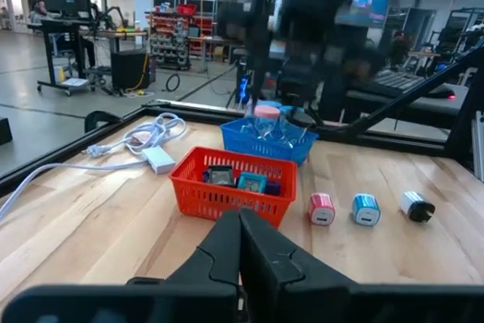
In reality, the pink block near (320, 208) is 0.030 meters wide.
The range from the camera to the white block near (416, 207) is 0.407 meters.
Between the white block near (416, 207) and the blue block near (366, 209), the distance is 0.081 meters.
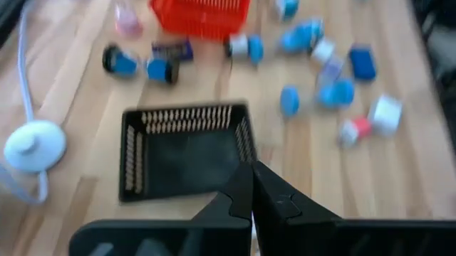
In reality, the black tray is 0.156 meters wide.
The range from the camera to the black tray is 0.320 meters.
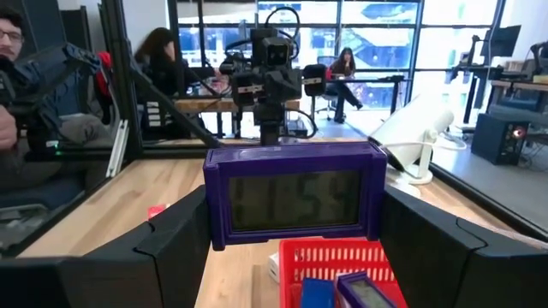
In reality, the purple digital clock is 0.034 meters wide.
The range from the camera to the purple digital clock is 0.098 meters.
